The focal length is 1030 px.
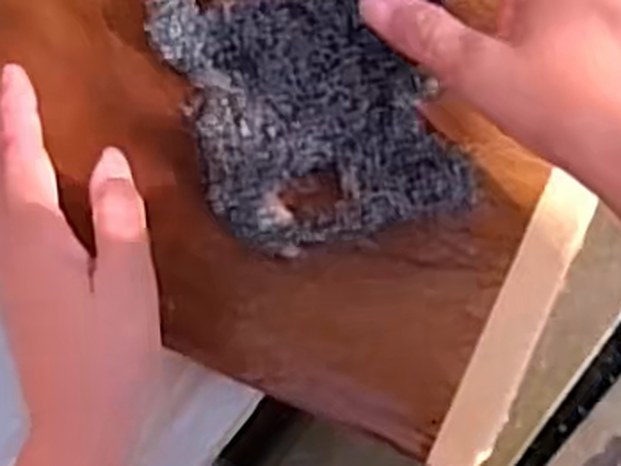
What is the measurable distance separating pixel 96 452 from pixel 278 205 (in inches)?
5.71

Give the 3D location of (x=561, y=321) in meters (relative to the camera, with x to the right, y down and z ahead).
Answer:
(0.291, 0.102, 1.188)

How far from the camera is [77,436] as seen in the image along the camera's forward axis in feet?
1.326

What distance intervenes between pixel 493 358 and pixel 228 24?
204 mm

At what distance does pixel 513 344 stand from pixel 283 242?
0.385 feet

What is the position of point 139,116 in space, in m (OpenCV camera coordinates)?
(-0.086, -0.059, 0.523)

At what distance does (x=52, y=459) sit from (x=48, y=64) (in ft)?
0.694

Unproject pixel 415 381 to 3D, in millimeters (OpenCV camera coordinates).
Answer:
(50, 70, 486)

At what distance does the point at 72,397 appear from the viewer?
0.408 metres

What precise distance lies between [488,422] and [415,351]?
47 millimetres

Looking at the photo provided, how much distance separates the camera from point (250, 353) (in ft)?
1.670

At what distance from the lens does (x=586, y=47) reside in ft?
1.168

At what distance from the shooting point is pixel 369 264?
0.492 meters

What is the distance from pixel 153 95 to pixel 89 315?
15.3 centimetres

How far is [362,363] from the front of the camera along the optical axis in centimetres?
49.6

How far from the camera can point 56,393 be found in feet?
1.349

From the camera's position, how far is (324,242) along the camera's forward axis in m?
0.496

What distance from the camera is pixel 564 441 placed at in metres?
1.192
